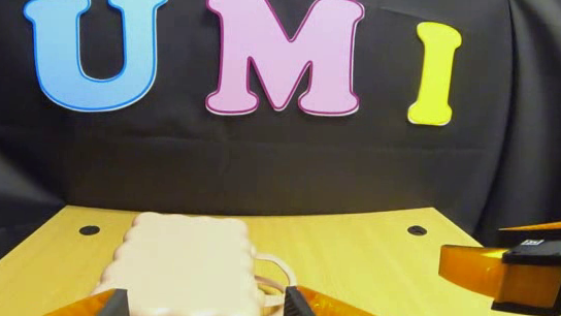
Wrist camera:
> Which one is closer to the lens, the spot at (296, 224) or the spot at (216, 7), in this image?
spot at (216, 7)
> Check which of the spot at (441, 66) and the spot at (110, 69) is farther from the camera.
spot at (441, 66)
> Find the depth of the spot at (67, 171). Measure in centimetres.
69.9
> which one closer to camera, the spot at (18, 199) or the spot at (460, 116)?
spot at (18, 199)
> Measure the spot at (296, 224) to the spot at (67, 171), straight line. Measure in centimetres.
61.1
